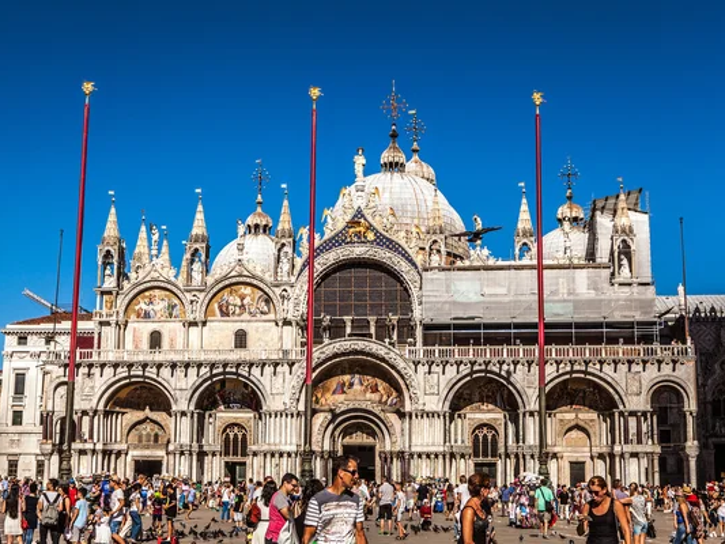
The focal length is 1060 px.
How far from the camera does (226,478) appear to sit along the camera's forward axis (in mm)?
51346

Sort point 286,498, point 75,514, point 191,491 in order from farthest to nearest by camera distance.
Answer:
point 191,491
point 75,514
point 286,498

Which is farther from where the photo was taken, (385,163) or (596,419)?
(385,163)

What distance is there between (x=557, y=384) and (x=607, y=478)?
16.2 feet

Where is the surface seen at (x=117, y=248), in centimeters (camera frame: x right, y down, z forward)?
(-1307, -127, 5697)

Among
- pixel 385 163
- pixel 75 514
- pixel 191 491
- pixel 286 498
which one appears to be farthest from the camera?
pixel 385 163

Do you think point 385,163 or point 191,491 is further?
point 385,163

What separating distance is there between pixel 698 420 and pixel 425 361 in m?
16.2

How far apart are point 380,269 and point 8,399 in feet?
86.7

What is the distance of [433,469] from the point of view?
48534 millimetres

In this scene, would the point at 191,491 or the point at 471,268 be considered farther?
the point at 471,268

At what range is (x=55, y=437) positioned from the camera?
5331cm

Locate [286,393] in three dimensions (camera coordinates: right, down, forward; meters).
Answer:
(-3.59, 5.74, 50.26)

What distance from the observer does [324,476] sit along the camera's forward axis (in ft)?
173

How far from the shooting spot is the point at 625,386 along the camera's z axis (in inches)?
1907

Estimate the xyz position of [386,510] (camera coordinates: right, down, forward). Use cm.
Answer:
(70, 681, 3035)

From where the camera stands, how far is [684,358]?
4836 centimetres

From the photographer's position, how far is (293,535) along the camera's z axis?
41.5ft

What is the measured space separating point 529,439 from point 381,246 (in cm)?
1192

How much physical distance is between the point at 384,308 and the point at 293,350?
5359mm

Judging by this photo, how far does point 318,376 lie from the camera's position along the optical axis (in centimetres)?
5071

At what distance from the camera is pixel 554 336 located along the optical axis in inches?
2041

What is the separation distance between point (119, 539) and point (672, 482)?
41.4m
